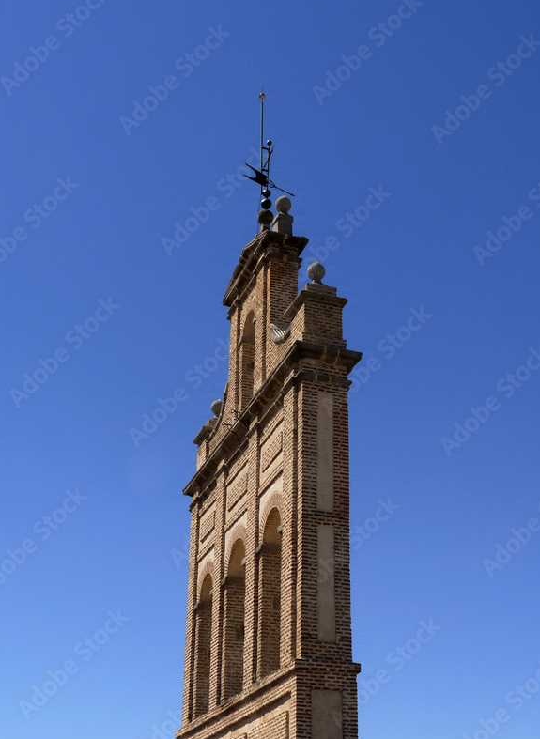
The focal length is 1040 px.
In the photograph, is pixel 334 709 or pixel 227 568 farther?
pixel 227 568

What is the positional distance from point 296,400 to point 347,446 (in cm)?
108

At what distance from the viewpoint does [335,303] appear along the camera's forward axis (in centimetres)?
1706

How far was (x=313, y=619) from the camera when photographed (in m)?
14.9

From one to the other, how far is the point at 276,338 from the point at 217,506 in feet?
14.5

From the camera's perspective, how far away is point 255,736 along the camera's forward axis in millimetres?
16034

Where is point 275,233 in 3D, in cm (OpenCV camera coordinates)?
(11, -256, 1957)

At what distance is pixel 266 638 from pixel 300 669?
2.74 metres

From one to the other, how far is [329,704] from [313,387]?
4.81 m

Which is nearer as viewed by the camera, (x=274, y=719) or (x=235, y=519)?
(x=274, y=719)

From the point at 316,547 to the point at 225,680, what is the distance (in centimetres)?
493

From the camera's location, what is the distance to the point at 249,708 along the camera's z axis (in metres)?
16.5

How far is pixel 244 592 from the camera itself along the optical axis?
19.7 meters

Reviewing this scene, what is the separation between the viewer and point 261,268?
20235 millimetres

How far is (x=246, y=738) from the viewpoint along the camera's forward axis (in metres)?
16.6

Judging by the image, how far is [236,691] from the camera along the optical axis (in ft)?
62.5

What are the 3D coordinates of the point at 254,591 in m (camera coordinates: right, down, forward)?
(-0.25, 3.73, 17.40)

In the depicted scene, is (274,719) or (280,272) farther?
(280,272)

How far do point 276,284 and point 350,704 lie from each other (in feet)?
27.3

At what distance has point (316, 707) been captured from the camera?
1434cm

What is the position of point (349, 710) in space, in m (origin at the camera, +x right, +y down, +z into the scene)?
(1.12, 4.80, 14.48)
